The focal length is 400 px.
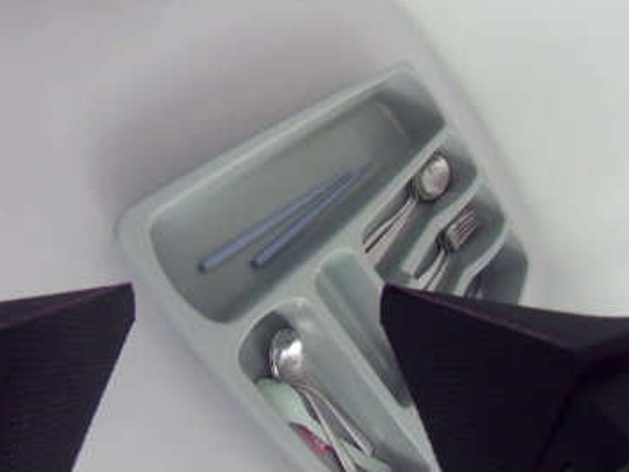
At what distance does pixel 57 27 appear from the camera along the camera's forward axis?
8.83 inches

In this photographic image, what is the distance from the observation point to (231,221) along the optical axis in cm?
26.9

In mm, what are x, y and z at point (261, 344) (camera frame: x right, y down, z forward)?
(-32, 69, 248)

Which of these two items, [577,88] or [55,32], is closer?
[55,32]

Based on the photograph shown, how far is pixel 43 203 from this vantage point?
19.2 cm

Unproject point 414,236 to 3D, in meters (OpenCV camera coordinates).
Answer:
(0.093, 0.002, 0.365)

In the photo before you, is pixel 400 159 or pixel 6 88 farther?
pixel 400 159

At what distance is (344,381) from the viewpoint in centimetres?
25.5

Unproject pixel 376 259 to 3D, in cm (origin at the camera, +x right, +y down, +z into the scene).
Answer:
(5.3, 2.1, 33.9)

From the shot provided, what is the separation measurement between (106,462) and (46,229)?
13.6cm

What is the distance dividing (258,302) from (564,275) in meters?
0.701

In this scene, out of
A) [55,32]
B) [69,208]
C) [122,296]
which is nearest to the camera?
[122,296]

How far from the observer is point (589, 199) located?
59.3cm

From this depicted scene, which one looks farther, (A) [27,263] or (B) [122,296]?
(A) [27,263]

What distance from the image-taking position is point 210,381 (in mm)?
225

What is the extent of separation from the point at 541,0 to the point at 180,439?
0.719m

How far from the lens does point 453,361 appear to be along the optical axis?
0.073 metres

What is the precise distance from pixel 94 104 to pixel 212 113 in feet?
0.305

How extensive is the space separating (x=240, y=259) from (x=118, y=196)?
90 millimetres

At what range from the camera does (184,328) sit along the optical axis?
0.194 metres

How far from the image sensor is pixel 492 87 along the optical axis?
616 mm

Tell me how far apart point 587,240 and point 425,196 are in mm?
453

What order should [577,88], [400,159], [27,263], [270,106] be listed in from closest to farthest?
[27,263]
[270,106]
[400,159]
[577,88]
